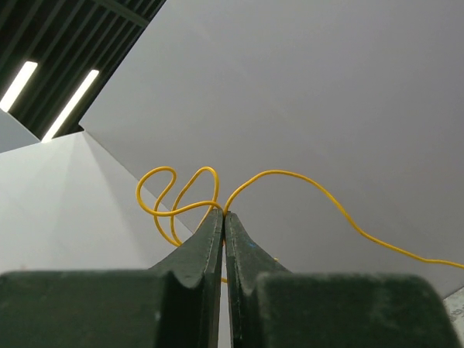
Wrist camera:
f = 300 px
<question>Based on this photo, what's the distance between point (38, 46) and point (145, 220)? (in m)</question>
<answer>I'd say 2.050 m.</answer>
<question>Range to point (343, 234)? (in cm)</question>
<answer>Estimated at 73.9 cm.</answer>
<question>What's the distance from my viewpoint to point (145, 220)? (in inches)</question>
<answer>It's 28.0 in away.</answer>
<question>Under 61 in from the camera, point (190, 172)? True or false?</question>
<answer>true</answer>
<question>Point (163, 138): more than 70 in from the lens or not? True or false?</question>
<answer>false</answer>
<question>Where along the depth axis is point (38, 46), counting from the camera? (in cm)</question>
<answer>It's roughly 209.1 cm from the lens.</answer>
